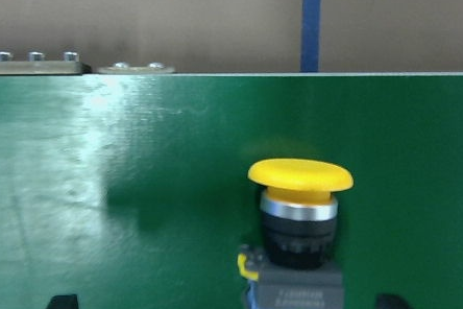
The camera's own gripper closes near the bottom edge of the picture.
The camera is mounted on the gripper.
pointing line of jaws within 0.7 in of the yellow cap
No
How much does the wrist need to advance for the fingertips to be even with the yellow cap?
1.6 in from the fingertips.
